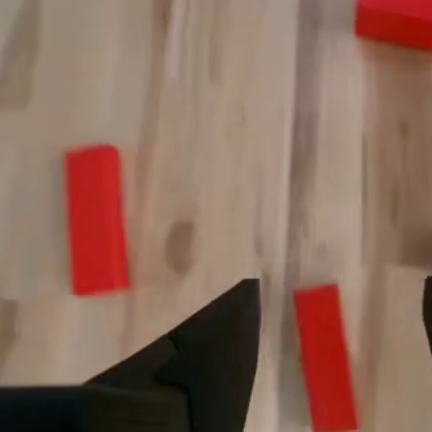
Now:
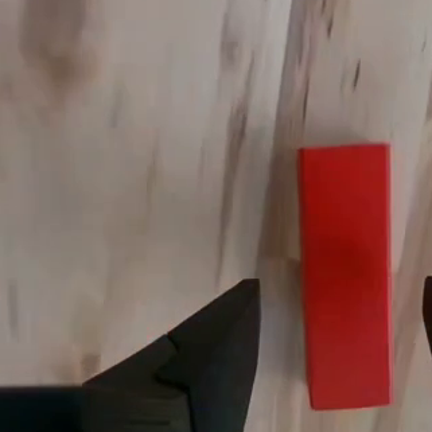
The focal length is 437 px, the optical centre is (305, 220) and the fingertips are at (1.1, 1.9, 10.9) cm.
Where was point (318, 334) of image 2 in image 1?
[312, 390]
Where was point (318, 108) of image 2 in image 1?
[304, 268]
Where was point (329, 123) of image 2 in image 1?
[310, 275]
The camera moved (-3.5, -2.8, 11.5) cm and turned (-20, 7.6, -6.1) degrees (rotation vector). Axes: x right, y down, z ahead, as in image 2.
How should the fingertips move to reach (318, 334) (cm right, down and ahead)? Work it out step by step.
In image 1: (312, 390)
Lens distortion: small
Without the rotation = (312, 390) rotated by (20, -7.6, 6.1) degrees = (246, 227)
Disparity in y = 227 − 334 = -107 px
Pixels from centre = 227 − 220 = 7 px
Depth = (focal length × move down − pixels from centre × move ahead) / disparity = (437 × (-2.8) − 7 × 11.5) / (-107) = (-1223.6 − 80.5) / (-107) = -1304.1 / (-107) = 12.2 cm
Right of the camera = (x − centre x) × depth / focal length = (318 − 305) × 12.2 / 437 = 0.4 cm
Down from the camera = (y − centre y) × depth / focal length = (334 − 220) × 12.2 / 437 = 3.2 cm
Offset = (right, down, depth) − fingertips = (0.4, 3.2, 12.2) − (1.1, 1.9, 10.9) = (-0.7, 1.3, 1.3) cm
Is that point where the fingertips would close? maybe
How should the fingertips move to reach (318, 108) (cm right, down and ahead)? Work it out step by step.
In image 1: (304, 268)
Lens distortion: small
Without the rotation = (304, 268) rotated by (20, -7.6, 6.1) degrees = (248, 109)
Disparity in x = 248 − 318 = -70 px
Pixels from centre = 248 − 305 = -57 px
Depth = (focal length × move right − pixels from centre × move ahead) / disparity = (437 × (-3.5) − (-57) × 11.5) / (-70) = (-1529.5 − (-655.5)) / (-70) = -874 / (-70) = 12.5 cm
Right of the camera = (x − centre x) × depth / focal length = (318 − 305) × 12.5 / 437 = 0.4 cm
Down from the camera = (y − centre y) × depth / focal length = (108 − 220) × 12.5 / 437 = -3.2 cm
Offset = (right, down, depth) − fingertips = (0.4, -3.2, 12.5) − (1.1, 1.9, 10.9) = (-0.7, -5.1, 1.6) cm
Is that point where the fingertips would close? no
